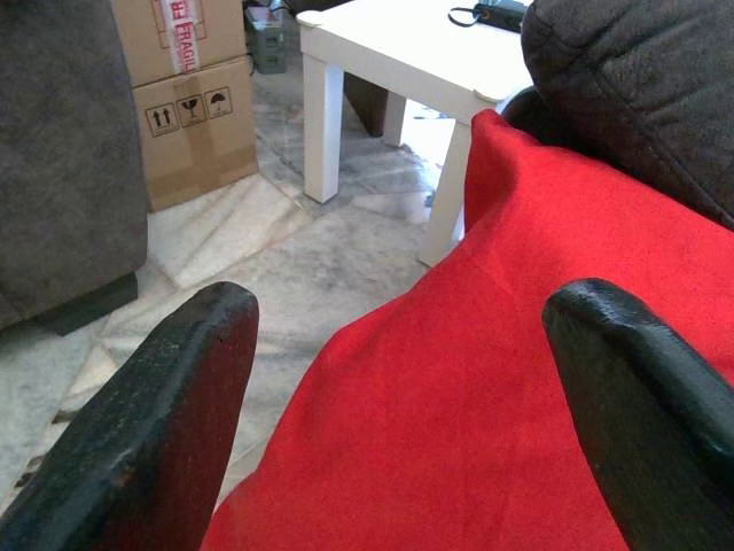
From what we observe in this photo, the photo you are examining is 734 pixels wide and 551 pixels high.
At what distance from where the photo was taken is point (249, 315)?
9.7 cm

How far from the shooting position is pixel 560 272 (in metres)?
0.251

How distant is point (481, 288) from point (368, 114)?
91.1 cm

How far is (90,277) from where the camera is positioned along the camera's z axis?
0.635 metres

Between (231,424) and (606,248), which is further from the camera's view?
(606,248)

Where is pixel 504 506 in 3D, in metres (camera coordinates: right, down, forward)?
(0.074, 0.126, 0.253)

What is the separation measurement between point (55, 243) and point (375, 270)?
0.484 meters

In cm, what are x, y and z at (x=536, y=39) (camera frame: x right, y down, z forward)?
(10.4, -14.8, 28.5)

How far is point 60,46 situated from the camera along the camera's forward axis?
449 mm

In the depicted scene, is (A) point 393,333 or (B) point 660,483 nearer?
(B) point 660,483

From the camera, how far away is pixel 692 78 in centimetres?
23.4

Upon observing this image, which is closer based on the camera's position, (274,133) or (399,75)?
(399,75)

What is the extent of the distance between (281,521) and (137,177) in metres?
0.456

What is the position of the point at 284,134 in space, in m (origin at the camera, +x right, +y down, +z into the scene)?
(-0.197, -0.330, 1.073)

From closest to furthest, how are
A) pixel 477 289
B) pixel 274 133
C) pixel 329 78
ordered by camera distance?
1. pixel 477 289
2. pixel 329 78
3. pixel 274 133

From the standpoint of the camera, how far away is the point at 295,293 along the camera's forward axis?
793mm

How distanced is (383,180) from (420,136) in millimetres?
206

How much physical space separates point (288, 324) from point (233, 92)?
0.439 metres

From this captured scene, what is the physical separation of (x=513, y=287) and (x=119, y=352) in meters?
0.635

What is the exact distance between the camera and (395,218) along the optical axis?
931 millimetres

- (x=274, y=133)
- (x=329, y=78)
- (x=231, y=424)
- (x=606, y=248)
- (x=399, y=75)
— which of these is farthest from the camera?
(x=274, y=133)

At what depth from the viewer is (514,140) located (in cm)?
30.4

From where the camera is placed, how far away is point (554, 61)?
0.278m
